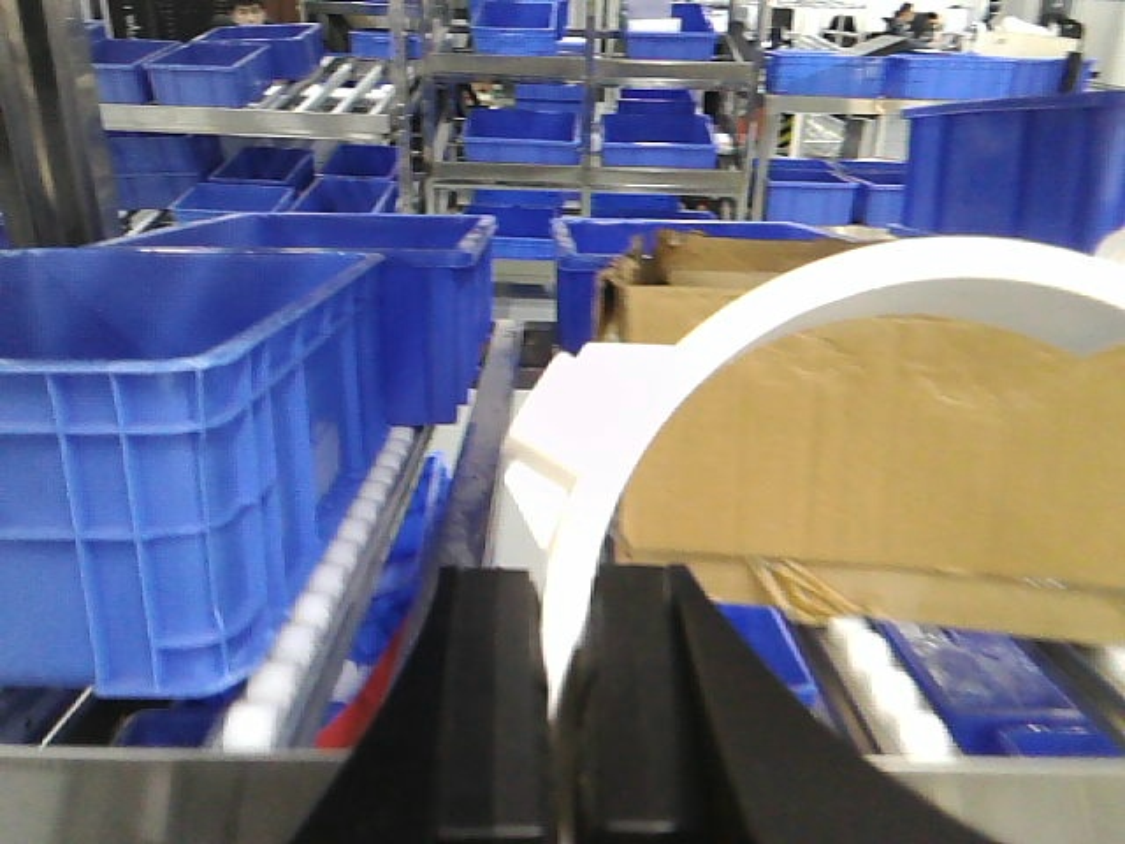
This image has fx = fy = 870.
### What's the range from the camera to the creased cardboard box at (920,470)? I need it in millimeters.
466 mm

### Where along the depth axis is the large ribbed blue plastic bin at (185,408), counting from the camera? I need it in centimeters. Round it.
36 cm

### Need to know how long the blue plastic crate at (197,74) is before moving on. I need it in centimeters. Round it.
30 cm

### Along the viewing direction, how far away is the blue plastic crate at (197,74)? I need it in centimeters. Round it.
221 cm

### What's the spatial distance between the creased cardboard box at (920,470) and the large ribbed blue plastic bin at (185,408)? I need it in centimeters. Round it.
36 cm

